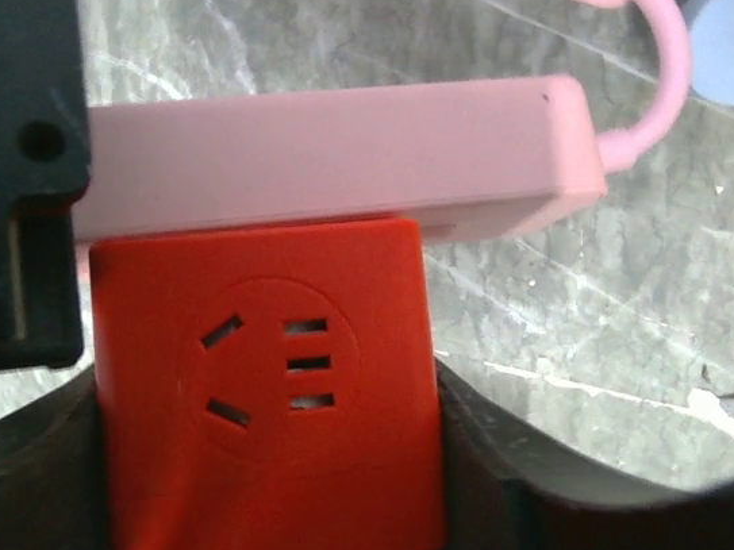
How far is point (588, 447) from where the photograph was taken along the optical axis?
273 mm

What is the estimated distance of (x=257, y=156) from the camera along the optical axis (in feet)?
0.335

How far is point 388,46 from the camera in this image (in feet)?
0.812

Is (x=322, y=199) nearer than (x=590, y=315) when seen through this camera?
Yes

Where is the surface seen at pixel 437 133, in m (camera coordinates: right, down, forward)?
(0.013, -0.027, 0.112)

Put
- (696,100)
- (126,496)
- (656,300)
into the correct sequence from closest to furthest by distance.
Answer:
(126,496) < (696,100) < (656,300)

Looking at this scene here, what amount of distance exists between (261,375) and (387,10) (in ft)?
0.645

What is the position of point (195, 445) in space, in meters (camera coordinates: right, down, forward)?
(-0.027, 0.027, 0.091)

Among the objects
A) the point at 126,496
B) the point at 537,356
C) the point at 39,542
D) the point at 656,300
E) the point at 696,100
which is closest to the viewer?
the point at 39,542

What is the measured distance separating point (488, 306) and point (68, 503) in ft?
0.725

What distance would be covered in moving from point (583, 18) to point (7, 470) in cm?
23.2

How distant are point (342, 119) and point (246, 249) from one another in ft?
0.101

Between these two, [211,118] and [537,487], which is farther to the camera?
[211,118]

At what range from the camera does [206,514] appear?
0.090m

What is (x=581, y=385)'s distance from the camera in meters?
0.266

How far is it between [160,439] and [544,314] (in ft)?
0.669

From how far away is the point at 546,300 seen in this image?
0.259 metres

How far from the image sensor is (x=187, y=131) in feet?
0.329

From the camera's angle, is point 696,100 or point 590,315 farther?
point 590,315

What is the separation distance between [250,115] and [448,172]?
0.038 meters

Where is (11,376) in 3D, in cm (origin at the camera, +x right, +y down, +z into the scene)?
(-25.5, 7.3, 39.6)

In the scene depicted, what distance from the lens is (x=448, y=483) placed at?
0.082m

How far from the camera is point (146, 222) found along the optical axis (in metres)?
0.096
